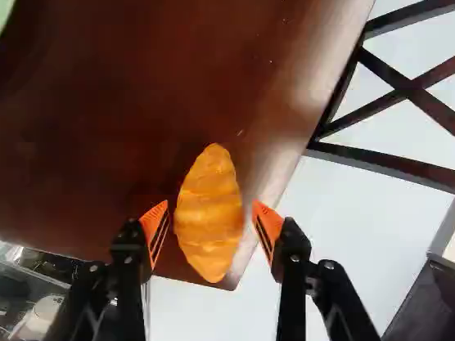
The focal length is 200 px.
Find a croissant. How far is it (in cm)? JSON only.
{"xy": [209, 209], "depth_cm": 16.5}
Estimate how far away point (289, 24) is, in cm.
19.2
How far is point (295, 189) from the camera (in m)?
1.104
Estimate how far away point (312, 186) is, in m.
1.136
